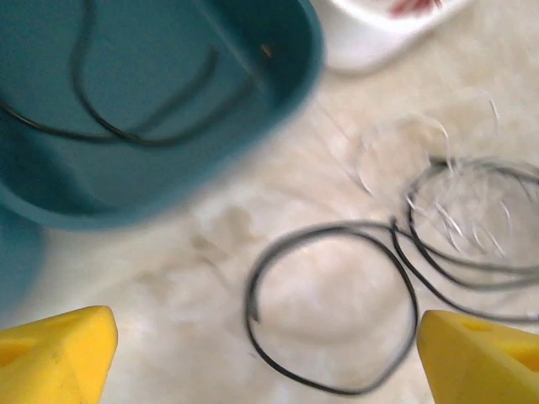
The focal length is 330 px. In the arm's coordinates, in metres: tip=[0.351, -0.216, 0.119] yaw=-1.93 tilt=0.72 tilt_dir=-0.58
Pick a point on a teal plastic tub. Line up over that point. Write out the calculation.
Teal plastic tub: at (150, 46)
Spot straight below the gripper: (232, 305)
Offset right in the picture ≈ -0.059 m
Offset up in the picture ≈ 0.160 m
Picture right, in the arm's axes = (cos(yaw), sin(yaw)) = (cos(-1.93), sin(-1.93)) = (-0.352, -0.936)
Picture up, in the arm's axes = (-sin(yaw), cos(yaw)) = (0.936, -0.352)
Move = offset right * picture right + offset up * picture up = -0.059 * (-0.352, -0.936) + 0.160 * (0.936, -0.352) = (0.171, -0.001) m
Target = tip + move = (0.351, -0.216) + (0.171, -0.001) = (0.522, -0.217) m
Length of the move = sqrt(0.171^2 + (-0.001)^2) = 0.171 m
Lined up already (within 0.02 m)? 0.171 >= 0.02, so no
